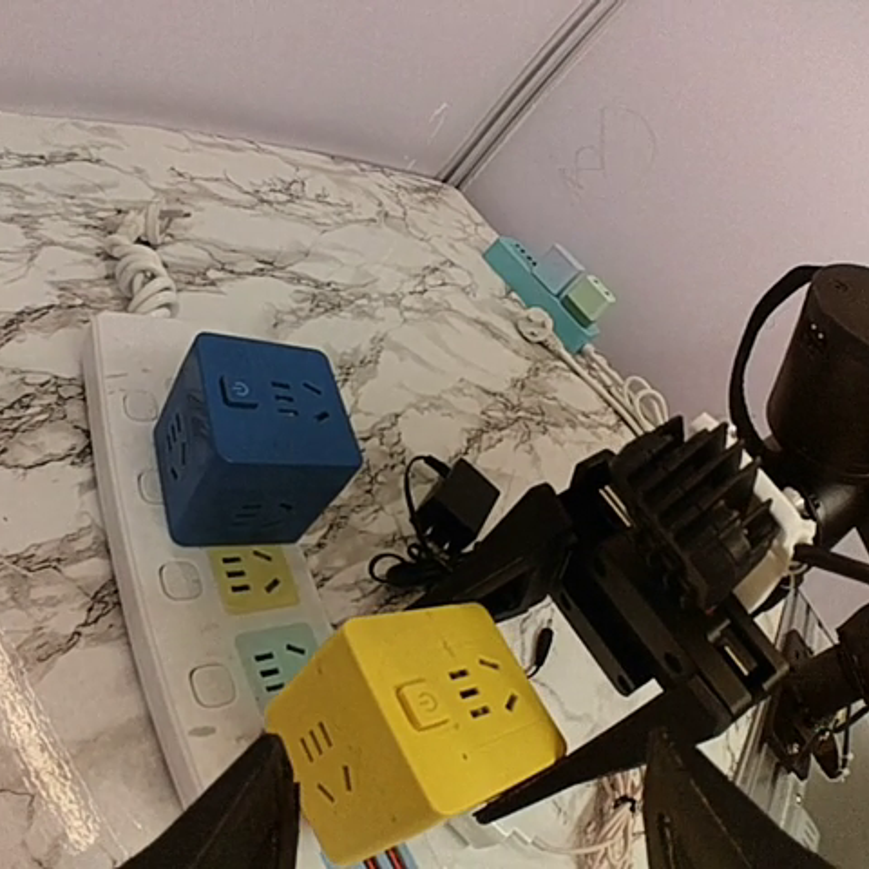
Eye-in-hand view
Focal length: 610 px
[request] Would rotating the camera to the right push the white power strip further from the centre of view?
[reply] Yes.
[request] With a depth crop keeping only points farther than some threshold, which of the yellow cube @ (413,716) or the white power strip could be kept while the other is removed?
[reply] The white power strip.
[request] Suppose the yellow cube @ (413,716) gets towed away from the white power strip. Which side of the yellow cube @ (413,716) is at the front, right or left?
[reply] Right.
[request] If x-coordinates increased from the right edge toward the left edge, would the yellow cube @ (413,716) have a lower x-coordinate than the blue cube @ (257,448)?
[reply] Yes.
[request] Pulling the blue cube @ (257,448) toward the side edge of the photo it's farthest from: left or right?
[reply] Right.
